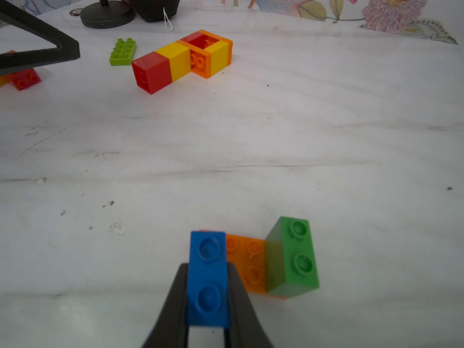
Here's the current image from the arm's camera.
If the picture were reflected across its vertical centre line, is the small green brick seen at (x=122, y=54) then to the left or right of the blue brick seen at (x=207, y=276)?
Right
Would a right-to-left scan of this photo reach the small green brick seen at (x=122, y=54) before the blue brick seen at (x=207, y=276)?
No
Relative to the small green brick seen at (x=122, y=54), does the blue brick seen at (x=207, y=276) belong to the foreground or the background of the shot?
The foreground
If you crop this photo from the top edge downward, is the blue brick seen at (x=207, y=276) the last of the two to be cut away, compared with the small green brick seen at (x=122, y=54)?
Yes
